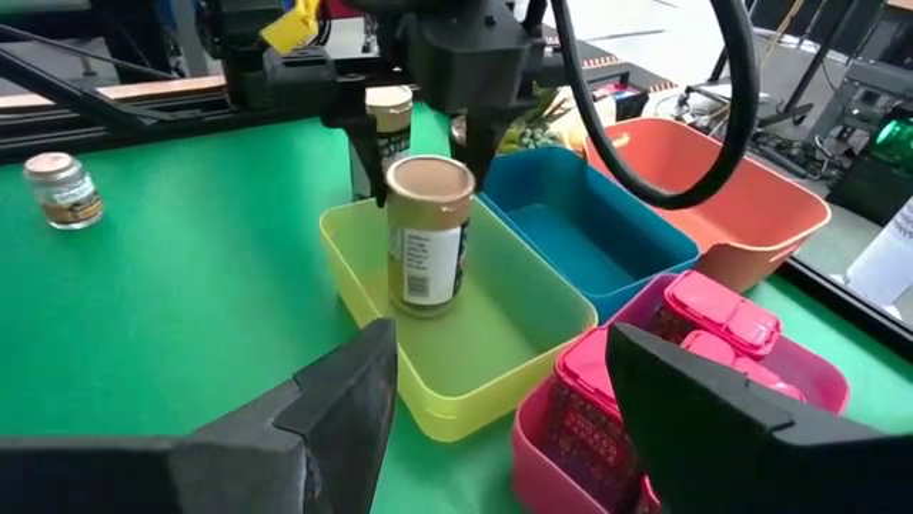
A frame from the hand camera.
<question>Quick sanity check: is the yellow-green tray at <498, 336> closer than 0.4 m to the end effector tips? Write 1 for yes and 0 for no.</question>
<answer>1</answer>
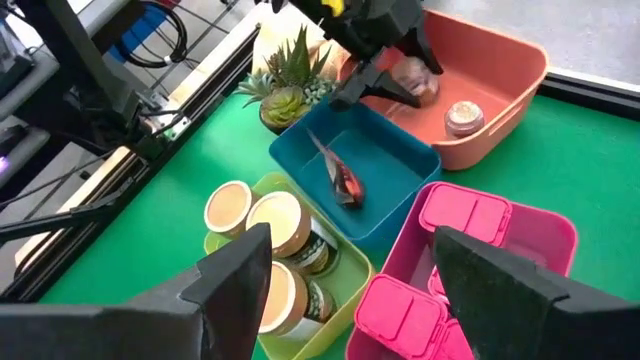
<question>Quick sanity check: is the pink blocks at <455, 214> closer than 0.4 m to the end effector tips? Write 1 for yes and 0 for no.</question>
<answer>1</answer>
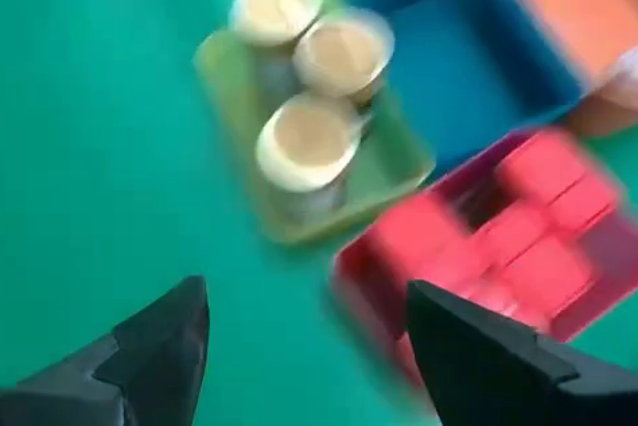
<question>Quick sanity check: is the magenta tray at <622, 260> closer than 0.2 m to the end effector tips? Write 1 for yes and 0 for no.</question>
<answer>0</answer>
